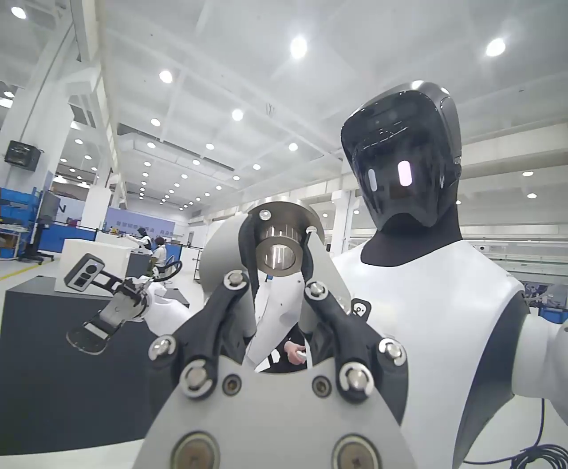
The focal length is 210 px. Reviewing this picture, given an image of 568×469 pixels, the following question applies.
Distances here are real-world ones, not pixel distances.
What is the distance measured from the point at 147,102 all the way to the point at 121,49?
1.273 metres

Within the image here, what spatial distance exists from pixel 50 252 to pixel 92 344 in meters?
6.456

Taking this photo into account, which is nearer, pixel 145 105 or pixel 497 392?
pixel 497 392

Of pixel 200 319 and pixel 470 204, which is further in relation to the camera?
pixel 470 204

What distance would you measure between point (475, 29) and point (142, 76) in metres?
5.263

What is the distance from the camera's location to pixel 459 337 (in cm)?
20.6

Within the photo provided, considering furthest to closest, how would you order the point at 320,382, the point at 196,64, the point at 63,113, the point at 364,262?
the point at 63,113 > the point at 196,64 > the point at 364,262 > the point at 320,382

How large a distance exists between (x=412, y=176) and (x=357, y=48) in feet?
11.563

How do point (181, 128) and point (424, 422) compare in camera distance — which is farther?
point (181, 128)

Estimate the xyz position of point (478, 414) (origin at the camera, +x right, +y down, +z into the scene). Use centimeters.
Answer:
(21.6, 18.8, 19.9)

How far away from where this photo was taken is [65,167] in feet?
19.953

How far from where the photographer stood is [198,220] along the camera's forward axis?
289.27 inches

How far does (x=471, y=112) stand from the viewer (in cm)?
298.8

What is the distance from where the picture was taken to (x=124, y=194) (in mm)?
6843

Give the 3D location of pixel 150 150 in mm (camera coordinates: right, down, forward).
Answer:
(-3820, -2640, 6268)

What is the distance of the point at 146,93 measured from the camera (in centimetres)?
433.9

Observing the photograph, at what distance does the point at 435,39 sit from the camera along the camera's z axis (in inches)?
90.01

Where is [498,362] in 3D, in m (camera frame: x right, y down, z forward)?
(0.230, 0.129, 0.197)

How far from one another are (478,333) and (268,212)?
0.829 feet

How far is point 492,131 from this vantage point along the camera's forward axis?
313.5 cm

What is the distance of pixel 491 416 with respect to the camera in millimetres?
201

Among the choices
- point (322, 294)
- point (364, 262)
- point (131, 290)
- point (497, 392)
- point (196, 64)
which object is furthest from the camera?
point (196, 64)

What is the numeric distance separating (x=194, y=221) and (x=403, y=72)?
262.62 inches
